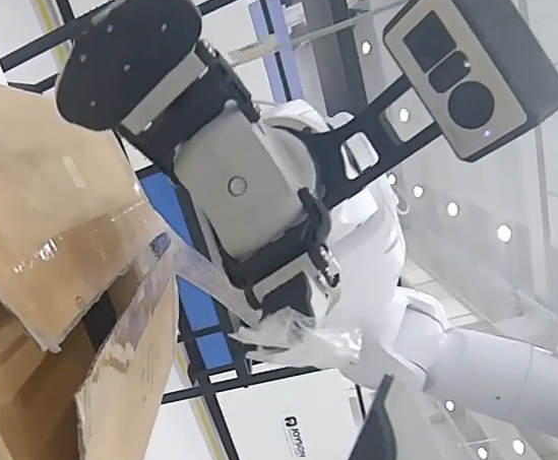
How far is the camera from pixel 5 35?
2.137 meters

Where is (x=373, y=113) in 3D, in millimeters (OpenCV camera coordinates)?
(44, -56, 282)

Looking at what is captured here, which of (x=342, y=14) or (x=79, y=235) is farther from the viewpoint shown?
(x=342, y=14)

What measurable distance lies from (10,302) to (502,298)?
227.39 inches

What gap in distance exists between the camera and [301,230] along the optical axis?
21.6 cm

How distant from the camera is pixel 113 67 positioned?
182 mm

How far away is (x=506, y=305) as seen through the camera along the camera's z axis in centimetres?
537.8

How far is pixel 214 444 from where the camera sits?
317.9 cm

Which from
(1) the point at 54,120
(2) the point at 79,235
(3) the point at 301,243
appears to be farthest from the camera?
(1) the point at 54,120

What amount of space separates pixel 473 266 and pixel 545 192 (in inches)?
41.35

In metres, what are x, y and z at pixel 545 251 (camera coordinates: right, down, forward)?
(2.345, 0.231, 5.114)

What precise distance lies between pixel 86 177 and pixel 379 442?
0.861 feet

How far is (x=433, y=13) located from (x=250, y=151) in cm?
8.1

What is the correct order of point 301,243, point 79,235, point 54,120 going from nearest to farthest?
point 301,243 < point 79,235 < point 54,120

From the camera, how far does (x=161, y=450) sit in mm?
2302

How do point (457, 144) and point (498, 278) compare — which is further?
point (498, 278)

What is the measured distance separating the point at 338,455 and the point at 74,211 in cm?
345.4

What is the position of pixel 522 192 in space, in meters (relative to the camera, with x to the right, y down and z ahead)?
(2.130, -0.286, 5.187)

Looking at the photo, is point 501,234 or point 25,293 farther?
point 501,234

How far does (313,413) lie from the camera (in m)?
3.233

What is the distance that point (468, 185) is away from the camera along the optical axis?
5637 mm

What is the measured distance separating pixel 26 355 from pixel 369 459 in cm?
15.5

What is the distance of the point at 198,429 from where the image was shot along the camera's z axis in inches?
117.81
